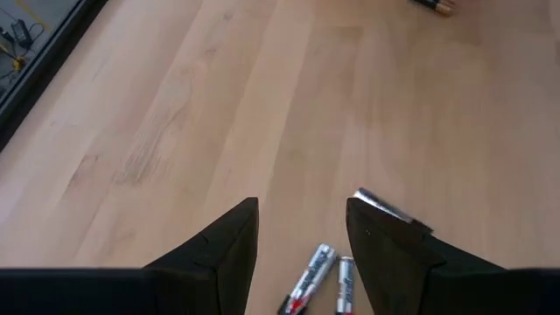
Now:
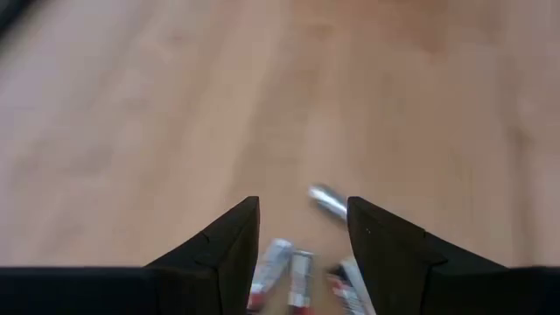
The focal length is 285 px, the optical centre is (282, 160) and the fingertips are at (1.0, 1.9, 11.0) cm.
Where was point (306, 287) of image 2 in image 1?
[347, 292]
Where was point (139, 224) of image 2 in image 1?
[184, 230]
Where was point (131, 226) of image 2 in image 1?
[177, 232]
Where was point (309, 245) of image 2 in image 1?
[350, 250]
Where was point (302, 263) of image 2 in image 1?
[344, 268]
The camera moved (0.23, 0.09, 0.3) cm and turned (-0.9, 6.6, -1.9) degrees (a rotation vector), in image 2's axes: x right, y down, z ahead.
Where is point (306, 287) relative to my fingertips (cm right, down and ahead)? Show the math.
Match in image 1: (347, 292)
Lens distortion: small
With the camera's turn undone = (347, 292) rotated by (0.9, -6.6, 1.9) degrees = (309, 286)
Disparity in x = 309 − 306 = 3 px, too small to triangulate
Depth ≈ 16.9 cm
Right of the camera = (x − centre x) × depth / focal length = (306 − 282) × 16.9 / 285 = 1.4 cm
Down from the camera = (y − centre y) × depth / focal length = (287 − 160) × 16.9 / 285 = 7.5 cm
Offset = (right, down, depth) − fingertips = (1.4, 7.5, 16.9) − (1.0, 1.9, 11.0) = (0.4, 5.6, 5.9) cm
Between the fingers? no
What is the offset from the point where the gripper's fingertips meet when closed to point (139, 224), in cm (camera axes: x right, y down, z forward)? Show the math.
Match in image 1: (184, 230)
Lens distortion: small
With the camera's turn undone = (184, 230) rotated by (0.9, -6.6, 1.9) degrees = (144, 225)
Disparity in x = 144 − 139 = 5 px, too small to triangulate
Depth ≈ 19.9 cm
Right of the camera = (x − centre x) × depth / focal length = (139 − 282) × 19.9 / 285 = -10.0 cm
Down from the camera = (y − centre y) × depth / focal length = (224 − 160) × 19.9 / 285 = 4.5 cm
Offset = (right, down, depth) − fingertips = (-10.0, 4.5, 19.9) − (1.0, 1.9, 11.0) = (-11.0, 2.6, 8.9) cm
Between the fingers? no
